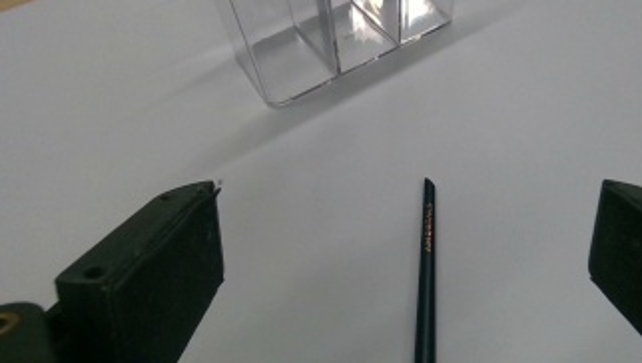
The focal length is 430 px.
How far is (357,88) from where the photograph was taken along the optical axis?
9.58 inches

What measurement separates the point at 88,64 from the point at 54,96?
2.9 centimetres

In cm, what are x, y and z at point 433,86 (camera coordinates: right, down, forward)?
(6.3, -5.3, 23.6)

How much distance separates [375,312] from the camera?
0.574 ft

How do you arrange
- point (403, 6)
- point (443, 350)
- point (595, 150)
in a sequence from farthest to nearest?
point (403, 6)
point (595, 150)
point (443, 350)

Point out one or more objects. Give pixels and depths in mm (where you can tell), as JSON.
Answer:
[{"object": "clear plastic organizer", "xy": [337, 4]}, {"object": "dark pencil", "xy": [427, 274], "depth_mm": 178}]

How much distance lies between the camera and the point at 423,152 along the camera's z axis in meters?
0.213

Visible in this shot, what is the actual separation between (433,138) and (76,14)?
0.880 ft

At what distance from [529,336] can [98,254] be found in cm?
15.3

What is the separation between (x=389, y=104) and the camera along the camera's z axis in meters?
0.233

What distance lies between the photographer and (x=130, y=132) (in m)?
0.250

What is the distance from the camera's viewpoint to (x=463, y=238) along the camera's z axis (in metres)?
0.186

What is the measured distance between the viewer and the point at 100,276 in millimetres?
66

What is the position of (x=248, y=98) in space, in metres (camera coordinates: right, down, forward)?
(-0.041, -0.047, 0.251)

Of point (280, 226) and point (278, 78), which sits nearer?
point (280, 226)

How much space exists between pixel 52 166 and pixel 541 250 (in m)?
0.249

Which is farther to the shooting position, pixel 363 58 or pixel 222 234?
pixel 363 58

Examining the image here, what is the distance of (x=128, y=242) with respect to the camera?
0.072 meters
